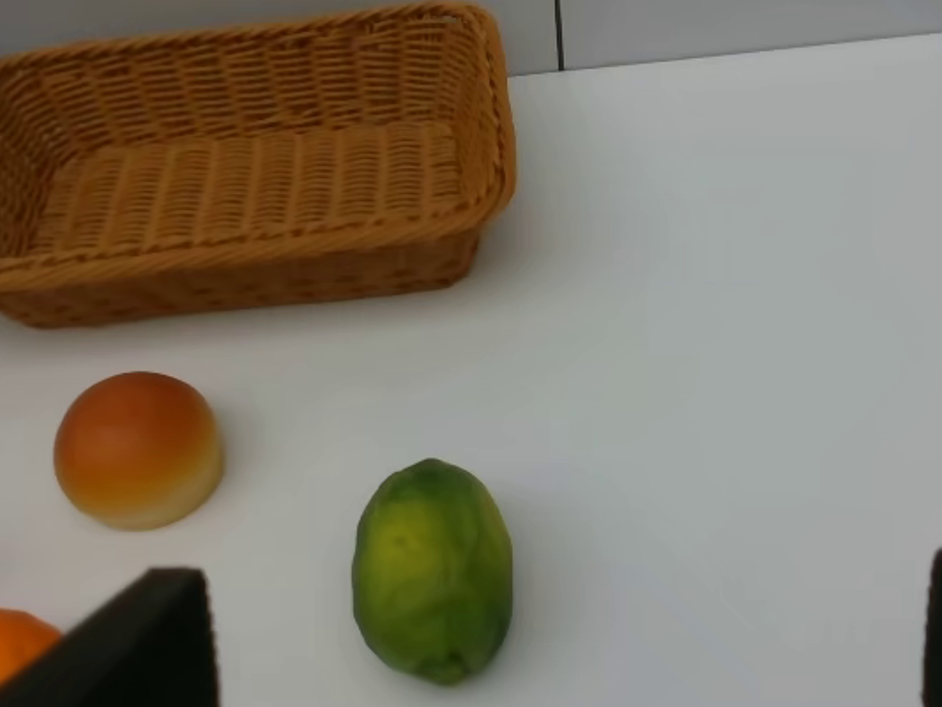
Prompt: Should the TCP slide left or right to align with the lime @ <435, 566>? Use a full sentence.
Response: In this image, the lime @ <435, 566> sits on the gripper's left.

Prompt: how far ahead along the gripper direction is the lime @ <435, 566>
Roughly is fine. Use a full sentence.
Response: In the pointing direction, the distance still to close between the jaws and the lime @ <435, 566> is 213 millimeters.

